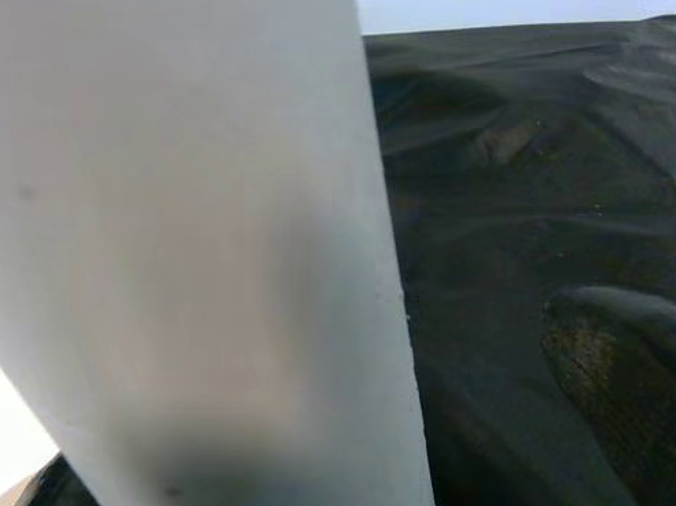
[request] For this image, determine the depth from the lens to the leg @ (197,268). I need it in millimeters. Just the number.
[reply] 56
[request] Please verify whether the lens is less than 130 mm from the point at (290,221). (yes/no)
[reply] Yes.
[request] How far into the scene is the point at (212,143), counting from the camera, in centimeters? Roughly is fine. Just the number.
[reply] 6
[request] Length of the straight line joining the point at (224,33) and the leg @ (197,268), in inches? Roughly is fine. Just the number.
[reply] 1
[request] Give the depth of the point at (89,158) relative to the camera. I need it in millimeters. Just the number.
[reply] 55
